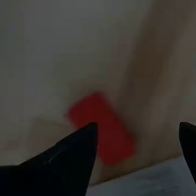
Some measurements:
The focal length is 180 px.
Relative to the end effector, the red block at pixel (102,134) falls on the left.
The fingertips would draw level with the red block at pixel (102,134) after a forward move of 0.029m.
